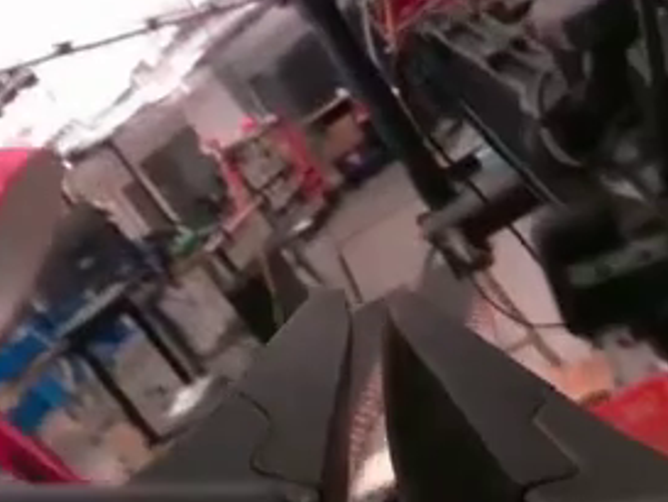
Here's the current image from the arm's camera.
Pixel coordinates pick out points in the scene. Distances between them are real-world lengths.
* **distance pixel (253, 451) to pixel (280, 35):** 4.78 meters
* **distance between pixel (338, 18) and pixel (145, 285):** 3.64 meters
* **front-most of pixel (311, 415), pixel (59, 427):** pixel (311, 415)
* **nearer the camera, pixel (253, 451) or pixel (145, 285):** pixel (253, 451)
